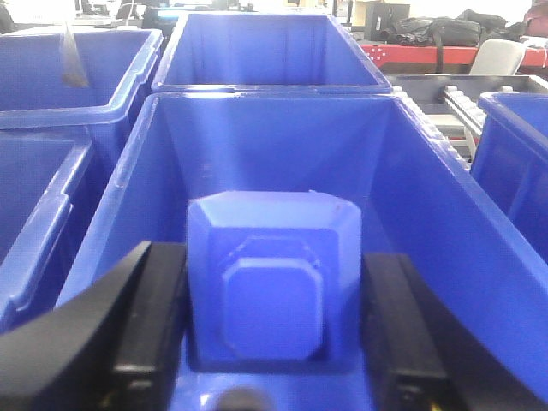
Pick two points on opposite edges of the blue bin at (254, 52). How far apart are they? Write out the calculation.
True size ≈ 34.3 cm
Endpoints: (165, 52), (364, 53)
Apparent size = √((364 - 165)² + (53 - 52)²) = 199 px
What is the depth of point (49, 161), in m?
0.471
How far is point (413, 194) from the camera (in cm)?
51.1
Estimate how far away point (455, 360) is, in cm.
7.1
